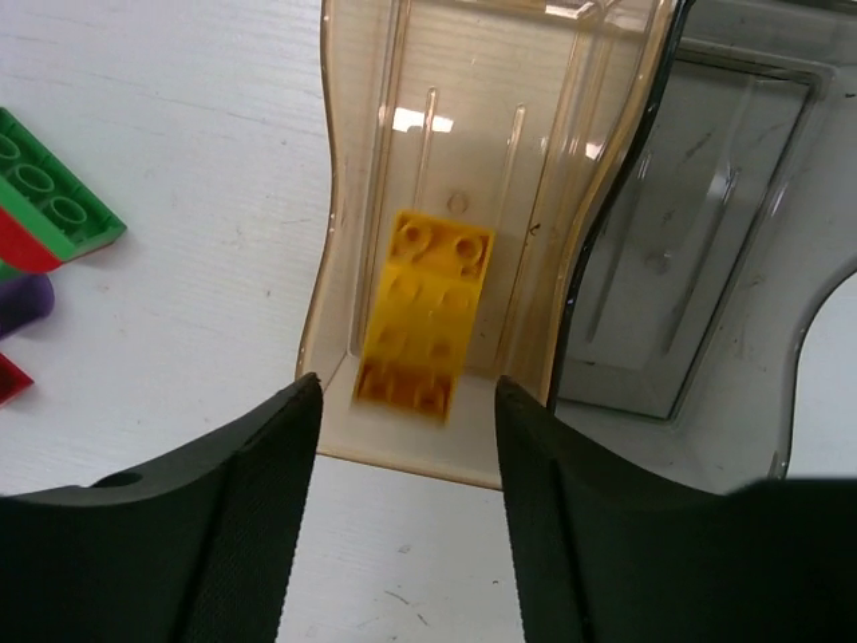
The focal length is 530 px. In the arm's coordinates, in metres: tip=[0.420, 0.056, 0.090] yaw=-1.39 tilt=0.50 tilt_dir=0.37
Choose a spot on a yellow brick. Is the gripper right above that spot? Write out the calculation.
Yellow brick: pixel (433, 275)
Spot straight below the gripper: (418, 349)
Gap right in the image ≈ 0.003 m
Gap up in the image ≈ 0.022 m
Image right, in the arm's axes = (cos(yaw), sin(yaw)) = (cos(-1.39), sin(-1.39)) = (0.180, -0.984)
Image up, in the arm's axes = (-sin(yaw), cos(yaw)) = (0.984, 0.180)
Move = gap right · image right + gap up · image up = 0.003 · (0.180, -0.984) + 0.022 · (0.984, 0.180) = (0.022, 0.001) m
Goal = tip + move = (0.420, 0.056) + (0.022, 0.001) = (0.442, 0.057) m
Length of the move = √(0.022² + 0.001²) = 0.022 m
Lined up (within 0.02 m)? 0.022 ≥ 0.02, so no
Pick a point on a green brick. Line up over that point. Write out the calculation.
Green brick: pixel (43, 194)
Spot straight below the gripper: (418, 349)
Gap right in the image ≈ -0.151 m
Gap up in the image ≈ 0.043 m
Image right, in the arm's axes = (cos(yaw), sin(yaw)) = (cos(-1.39), sin(-1.39)) = (0.180, -0.984)
Image up, in the arm's axes = (-sin(yaw), cos(yaw)) = (0.984, 0.180)
Move = gap right · image right + gap up · image up = -0.151 · (0.180, -0.984) + 0.043 · (0.984, 0.180) = (0.015, 0.156) m
Goal = tip + move = (0.420, 0.056) + (0.015, 0.156) = (0.435, 0.212) m
Length of the move = √(0.015² + 0.156²) = 0.157 m
Already lined up (within 0.02 m)? 0.157 ≥ 0.02, so no
